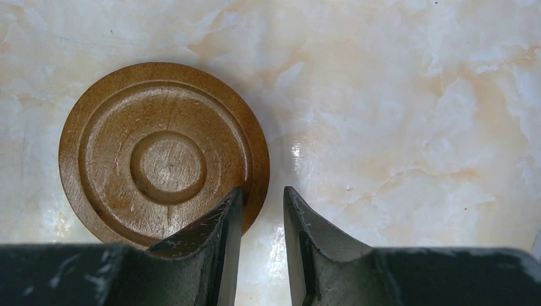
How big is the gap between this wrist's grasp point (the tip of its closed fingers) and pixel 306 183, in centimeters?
2.8

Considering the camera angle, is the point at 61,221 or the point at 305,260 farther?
the point at 61,221

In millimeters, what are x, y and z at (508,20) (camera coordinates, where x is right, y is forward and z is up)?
(132, 152, 75)

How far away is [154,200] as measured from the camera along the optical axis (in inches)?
6.04

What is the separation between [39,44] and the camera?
0.141 meters

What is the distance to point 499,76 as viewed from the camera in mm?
157

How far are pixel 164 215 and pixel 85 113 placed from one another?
68 mm

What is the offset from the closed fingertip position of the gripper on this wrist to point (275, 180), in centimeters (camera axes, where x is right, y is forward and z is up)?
(0.7, 1.1, 0.6)

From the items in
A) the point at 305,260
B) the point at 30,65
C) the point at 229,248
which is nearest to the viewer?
the point at 305,260

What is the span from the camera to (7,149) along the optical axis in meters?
0.149

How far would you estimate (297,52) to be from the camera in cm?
14.8

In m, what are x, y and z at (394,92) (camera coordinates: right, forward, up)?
(0.070, 0.155, 0.036)

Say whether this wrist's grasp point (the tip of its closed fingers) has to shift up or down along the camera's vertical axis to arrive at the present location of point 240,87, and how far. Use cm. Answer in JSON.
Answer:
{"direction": "up", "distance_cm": 5.7}

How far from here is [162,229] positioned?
0.154 meters

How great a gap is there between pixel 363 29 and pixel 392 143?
0.216ft

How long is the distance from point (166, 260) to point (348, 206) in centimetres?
14.1

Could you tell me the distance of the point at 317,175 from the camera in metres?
0.161

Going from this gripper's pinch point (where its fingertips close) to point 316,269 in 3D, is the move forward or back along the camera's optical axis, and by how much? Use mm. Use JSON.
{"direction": "back", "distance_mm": 96}

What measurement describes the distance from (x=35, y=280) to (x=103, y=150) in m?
0.132

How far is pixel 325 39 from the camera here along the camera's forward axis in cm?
14.8

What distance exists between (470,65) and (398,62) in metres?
0.043

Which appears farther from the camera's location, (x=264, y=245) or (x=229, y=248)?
(x=264, y=245)

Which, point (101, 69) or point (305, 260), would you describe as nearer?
point (305, 260)

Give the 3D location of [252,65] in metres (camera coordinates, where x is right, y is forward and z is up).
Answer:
(-0.010, 0.148, 0.048)

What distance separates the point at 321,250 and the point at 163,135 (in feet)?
0.368

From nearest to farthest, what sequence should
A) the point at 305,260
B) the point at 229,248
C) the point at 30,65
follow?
the point at 305,260 < the point at 229,248 < the point at 30,65

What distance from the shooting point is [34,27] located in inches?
5.47
